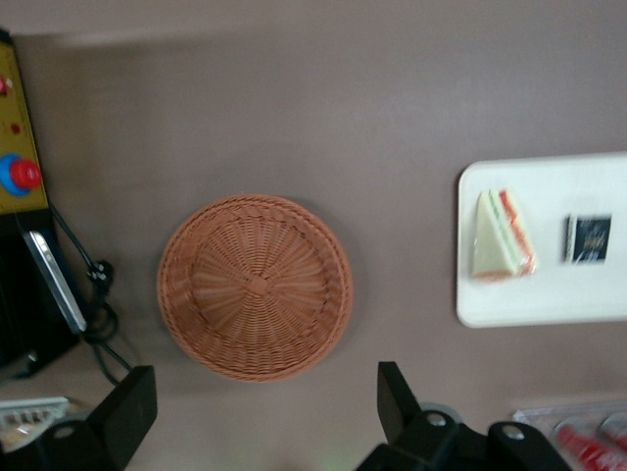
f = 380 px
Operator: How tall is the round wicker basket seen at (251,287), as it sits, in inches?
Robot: 2.3
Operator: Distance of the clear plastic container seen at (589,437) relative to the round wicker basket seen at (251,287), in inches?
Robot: 24.9
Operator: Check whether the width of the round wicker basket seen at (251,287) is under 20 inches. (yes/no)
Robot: yes
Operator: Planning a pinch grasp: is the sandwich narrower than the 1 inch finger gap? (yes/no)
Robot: no
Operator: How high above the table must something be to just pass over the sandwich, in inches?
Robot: 4.1
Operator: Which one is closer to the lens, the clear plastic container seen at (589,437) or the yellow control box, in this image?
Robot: yellow control box
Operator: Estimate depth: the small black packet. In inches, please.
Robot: 23.1
